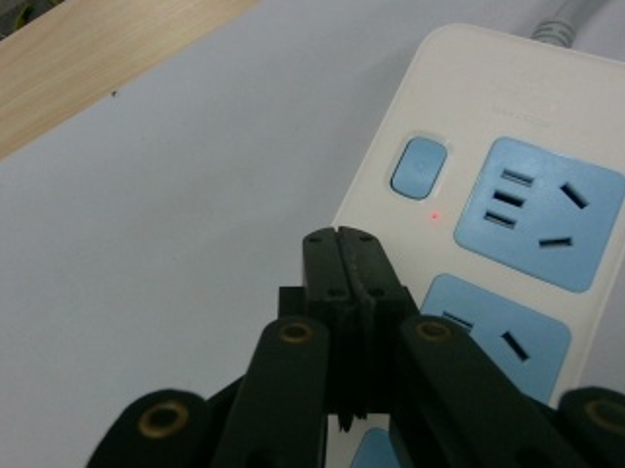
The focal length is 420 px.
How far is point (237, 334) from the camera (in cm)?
14.6
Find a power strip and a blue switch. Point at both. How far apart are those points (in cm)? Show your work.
Power strip: at (499, 190), depth ≈ 11.3 cm
Blue switch: at (422, 158), depth ≈ 12.0 cm
Gap in the image plane ≈ 2.1 cm
Depth gap = 12.0 − 11.3 = 0.7 cm
Distance = √(gap in the image plane² + depth gap²) = √(2.1² + 0.7²) = 2.2 cm
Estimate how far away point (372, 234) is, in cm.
11.6
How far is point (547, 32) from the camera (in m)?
0.133
